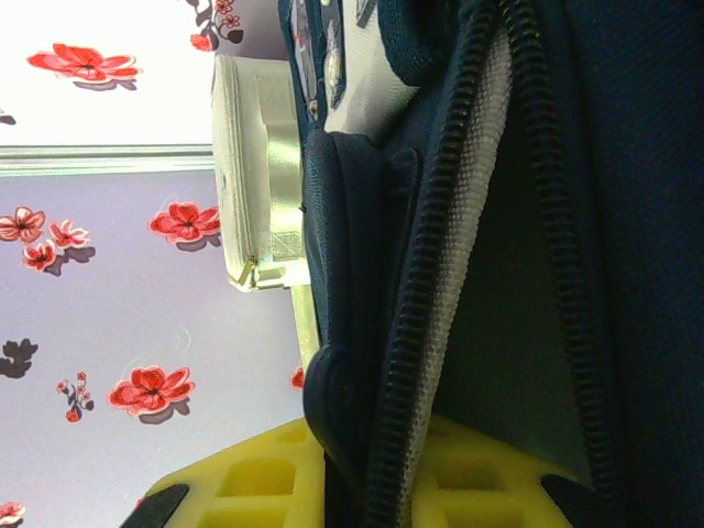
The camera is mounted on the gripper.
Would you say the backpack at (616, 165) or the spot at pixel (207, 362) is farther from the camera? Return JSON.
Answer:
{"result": "spot at pixel (207, 362)"}
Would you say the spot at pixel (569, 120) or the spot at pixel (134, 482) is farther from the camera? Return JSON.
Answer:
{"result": "spot at pixel (134, 482)"}
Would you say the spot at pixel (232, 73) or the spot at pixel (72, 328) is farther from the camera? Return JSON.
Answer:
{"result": "spot at pixel (72, 328)"}
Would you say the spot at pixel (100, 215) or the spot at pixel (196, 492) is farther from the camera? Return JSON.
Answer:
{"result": "spot at pixel (100, 215)"}
